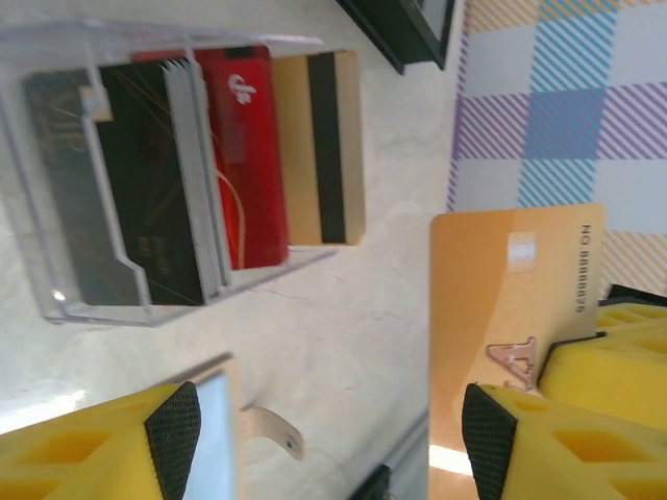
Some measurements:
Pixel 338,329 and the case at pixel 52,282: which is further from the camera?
Pixel 338,329.
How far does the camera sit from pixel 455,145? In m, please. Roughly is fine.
Around 0.61 meters.
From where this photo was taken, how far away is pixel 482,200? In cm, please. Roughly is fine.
Around 60 centimeters.
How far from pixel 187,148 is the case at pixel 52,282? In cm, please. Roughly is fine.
Around 8 centimeters.
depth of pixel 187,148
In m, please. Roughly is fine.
Around 0.14 meters.
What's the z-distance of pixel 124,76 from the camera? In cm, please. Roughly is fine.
Around 13 centimeters.
